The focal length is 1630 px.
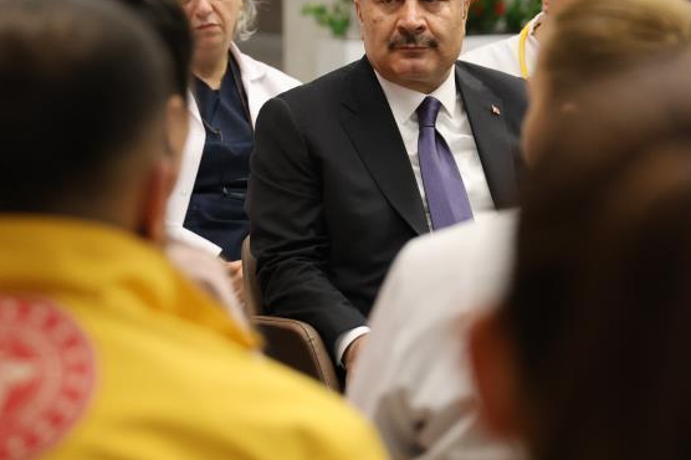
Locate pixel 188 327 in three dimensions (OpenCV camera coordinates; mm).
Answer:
(-120, 75, 1253)

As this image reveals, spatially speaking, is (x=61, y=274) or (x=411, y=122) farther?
(x=411, y=122)

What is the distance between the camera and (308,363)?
2.95m

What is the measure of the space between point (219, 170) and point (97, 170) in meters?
2.76

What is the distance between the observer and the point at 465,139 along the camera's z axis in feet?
11.6

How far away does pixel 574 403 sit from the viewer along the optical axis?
785 mm

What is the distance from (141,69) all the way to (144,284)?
17 centimetres

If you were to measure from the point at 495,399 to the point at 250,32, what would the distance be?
413 cm

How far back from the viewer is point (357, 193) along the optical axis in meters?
3.32

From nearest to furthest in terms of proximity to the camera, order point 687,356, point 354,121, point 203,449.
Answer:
point 687,356 → point 203,449 → point 354,121

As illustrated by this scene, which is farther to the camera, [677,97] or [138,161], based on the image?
[138,161]

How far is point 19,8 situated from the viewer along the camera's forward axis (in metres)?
1.28

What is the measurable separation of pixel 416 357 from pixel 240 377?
422 mm

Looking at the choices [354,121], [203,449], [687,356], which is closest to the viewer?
[687,356]

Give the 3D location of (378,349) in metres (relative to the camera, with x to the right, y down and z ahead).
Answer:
(0.03, 0.12, 1.65)

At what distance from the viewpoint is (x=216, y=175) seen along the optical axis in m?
4.01

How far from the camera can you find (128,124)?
127 centimetres

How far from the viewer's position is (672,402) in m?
0.76

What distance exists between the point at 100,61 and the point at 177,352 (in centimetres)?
23

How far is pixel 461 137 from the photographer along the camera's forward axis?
3541 millimetres

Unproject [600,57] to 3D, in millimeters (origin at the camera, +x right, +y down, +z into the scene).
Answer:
(273, -184, 1742)

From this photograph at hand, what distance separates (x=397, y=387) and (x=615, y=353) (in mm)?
840
